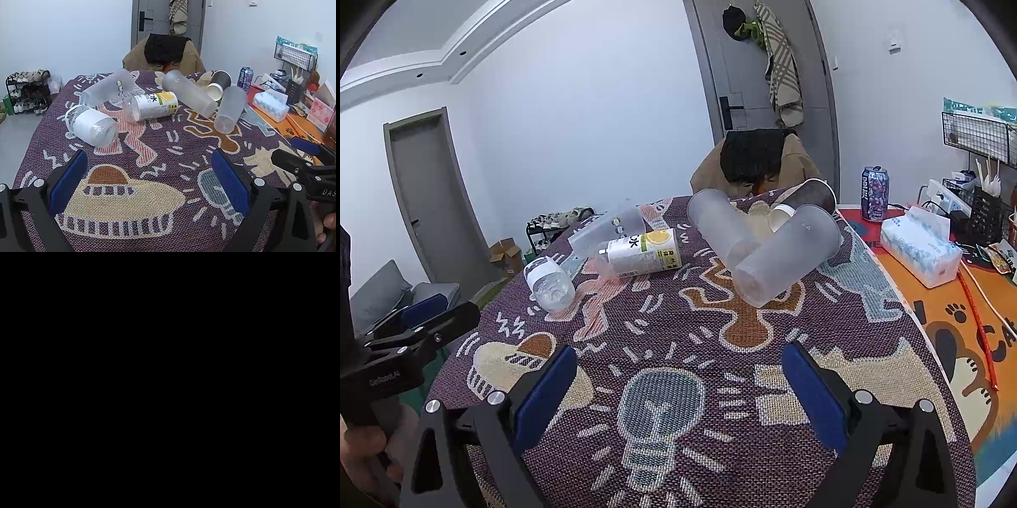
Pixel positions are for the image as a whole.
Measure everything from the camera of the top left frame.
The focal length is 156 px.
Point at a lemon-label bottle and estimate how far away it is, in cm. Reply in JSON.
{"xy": [151, 106], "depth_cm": 36.4}
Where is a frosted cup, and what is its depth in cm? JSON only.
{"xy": [229, 109], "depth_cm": 36.0}
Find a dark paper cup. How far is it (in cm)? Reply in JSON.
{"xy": [220, 84], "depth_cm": 50.4}
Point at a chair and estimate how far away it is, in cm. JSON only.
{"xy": [137, 59], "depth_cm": 111.9}
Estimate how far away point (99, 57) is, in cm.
170.2
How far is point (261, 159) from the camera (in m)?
0.271
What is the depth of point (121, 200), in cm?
20.0
